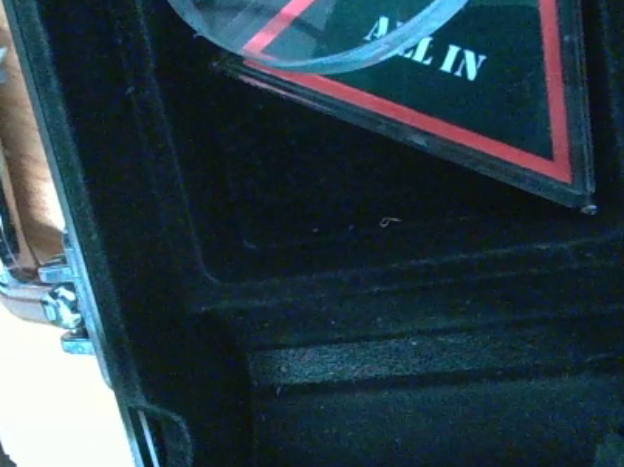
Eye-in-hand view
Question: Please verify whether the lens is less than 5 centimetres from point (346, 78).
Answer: No.

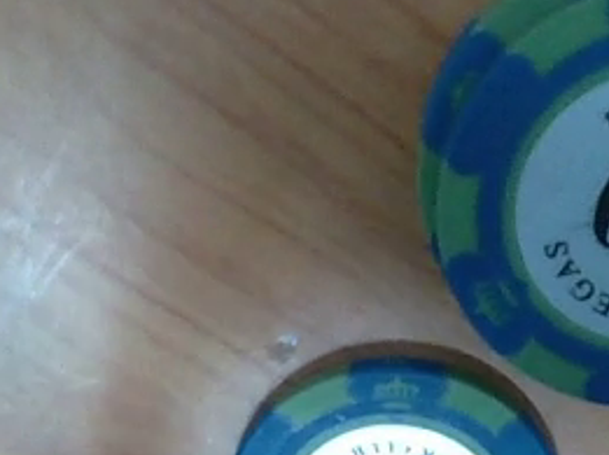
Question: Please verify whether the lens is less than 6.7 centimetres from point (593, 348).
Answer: No.

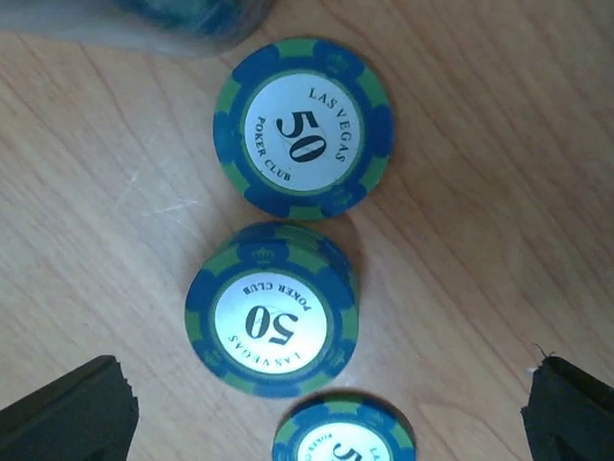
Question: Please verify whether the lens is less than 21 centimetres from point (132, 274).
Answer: Yes.

